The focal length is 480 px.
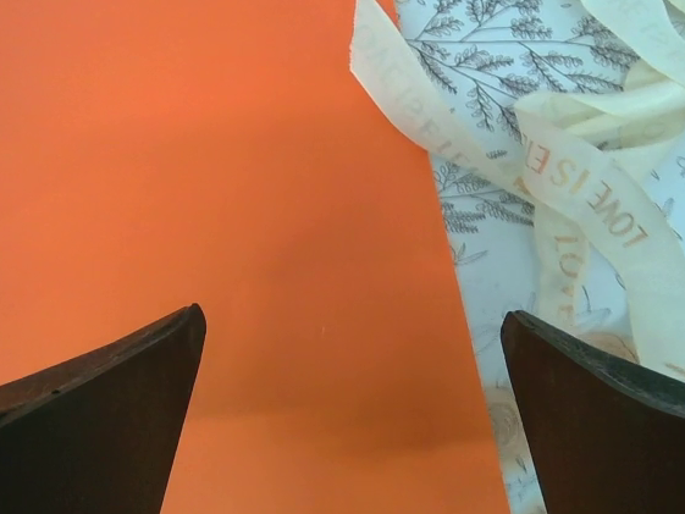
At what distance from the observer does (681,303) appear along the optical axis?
170 millimetres

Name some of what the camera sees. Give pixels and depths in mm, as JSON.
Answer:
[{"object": "ribbon", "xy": [598, 194], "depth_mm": 168}, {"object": "paper", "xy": [208, 152], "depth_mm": 207}]

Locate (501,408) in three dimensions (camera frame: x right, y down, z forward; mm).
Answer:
(59, 56, 175)

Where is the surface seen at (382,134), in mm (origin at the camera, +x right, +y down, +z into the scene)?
(17, -53, 207)

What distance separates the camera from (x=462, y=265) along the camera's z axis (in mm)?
190

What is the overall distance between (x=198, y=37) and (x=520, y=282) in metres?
0.181

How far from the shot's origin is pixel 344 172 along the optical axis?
20.3cm

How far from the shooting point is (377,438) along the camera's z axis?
0.173 metres

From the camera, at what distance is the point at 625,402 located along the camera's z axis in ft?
0.262

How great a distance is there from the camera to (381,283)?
7.44 inches

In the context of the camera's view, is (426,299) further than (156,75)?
No

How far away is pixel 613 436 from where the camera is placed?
8.4cm

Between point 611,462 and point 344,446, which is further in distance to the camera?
point 344,446

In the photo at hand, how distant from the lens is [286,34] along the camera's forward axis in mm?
223

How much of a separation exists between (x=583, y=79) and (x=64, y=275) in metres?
0.237

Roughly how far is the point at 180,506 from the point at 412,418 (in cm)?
8.8

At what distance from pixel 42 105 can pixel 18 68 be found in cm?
2.3

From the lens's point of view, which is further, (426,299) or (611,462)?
(426,299)
